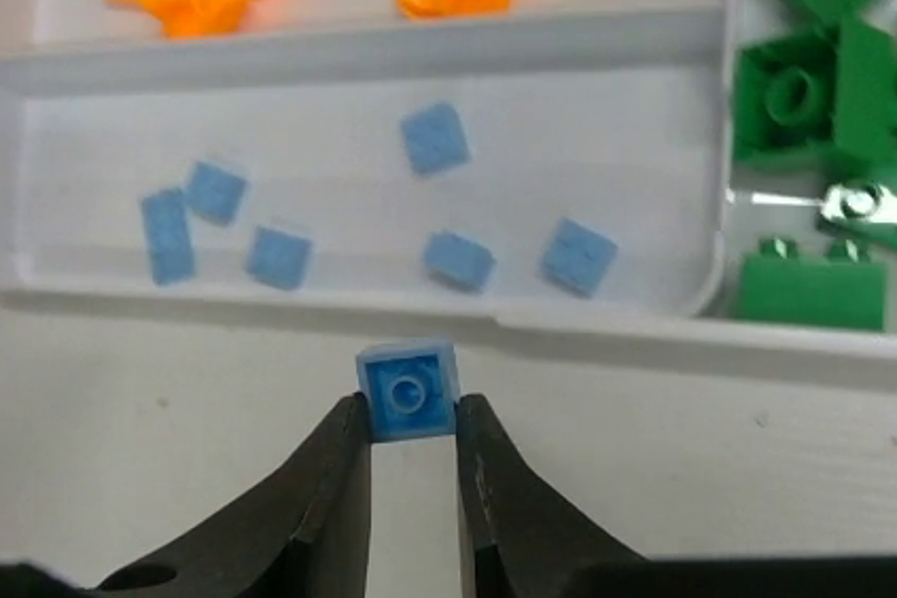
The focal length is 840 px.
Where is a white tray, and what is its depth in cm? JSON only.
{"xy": [590, 96], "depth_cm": 24.4}
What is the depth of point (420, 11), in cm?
25.4
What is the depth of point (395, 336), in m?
0.27
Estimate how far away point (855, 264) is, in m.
0.19
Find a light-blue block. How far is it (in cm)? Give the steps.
Position in the image: (410, 378)
Edge pixels: (404, 344), (415, 437)
Span in pixels = √((415 − 404)² + (437 − 344)²) = 94 px
True span ≈ 1.6 cm
Distance from the camera = focal length × true span ÷ span in pixels = 840 × 1.6 ÷ 94 = 14.3 cm
